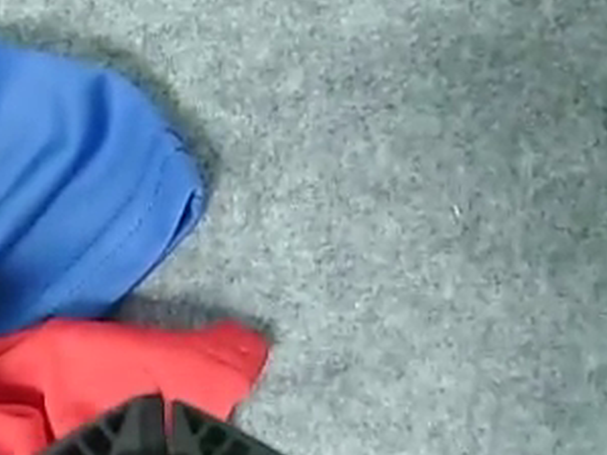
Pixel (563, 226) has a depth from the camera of 25.4 cm.
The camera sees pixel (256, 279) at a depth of 25.7 cm.
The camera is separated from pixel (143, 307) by 25.8 cm.
